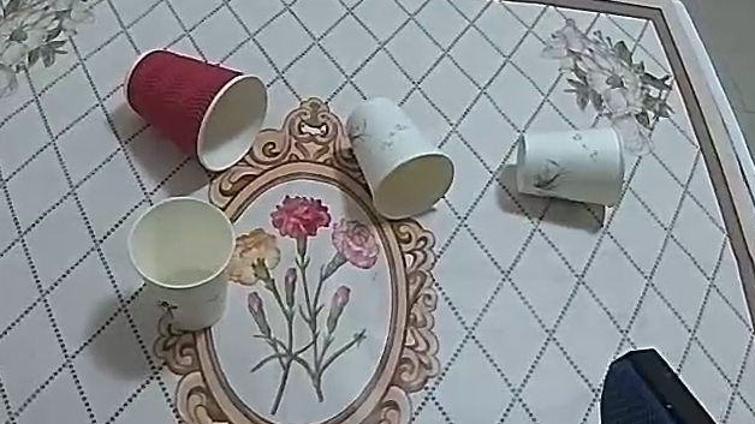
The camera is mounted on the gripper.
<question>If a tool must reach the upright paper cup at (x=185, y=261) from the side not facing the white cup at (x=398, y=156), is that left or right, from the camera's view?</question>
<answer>left</answer>
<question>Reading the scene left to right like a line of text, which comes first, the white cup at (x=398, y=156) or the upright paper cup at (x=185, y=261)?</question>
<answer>the upright paper cup</answer>
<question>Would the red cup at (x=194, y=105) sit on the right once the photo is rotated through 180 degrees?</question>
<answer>yes</answer>
